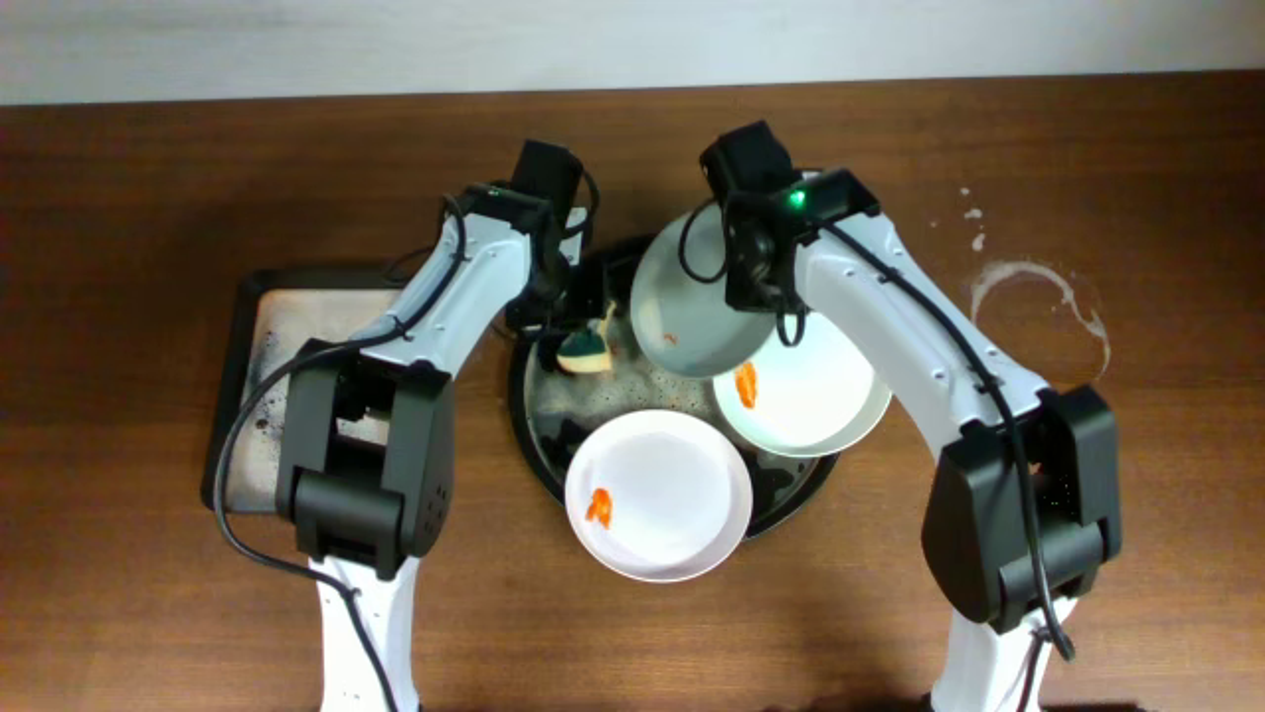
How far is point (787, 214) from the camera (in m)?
0.608
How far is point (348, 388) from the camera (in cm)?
56.4
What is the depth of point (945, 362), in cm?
51.4
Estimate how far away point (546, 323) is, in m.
0.864
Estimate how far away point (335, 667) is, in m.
0.624
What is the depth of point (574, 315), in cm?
85.6
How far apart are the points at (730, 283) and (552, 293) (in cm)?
16.0
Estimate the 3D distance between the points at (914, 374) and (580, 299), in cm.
40.1
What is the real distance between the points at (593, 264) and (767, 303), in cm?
17.7
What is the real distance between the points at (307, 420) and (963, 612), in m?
0.404
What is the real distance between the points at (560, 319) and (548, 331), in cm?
2.9
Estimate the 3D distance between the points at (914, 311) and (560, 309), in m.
0.387
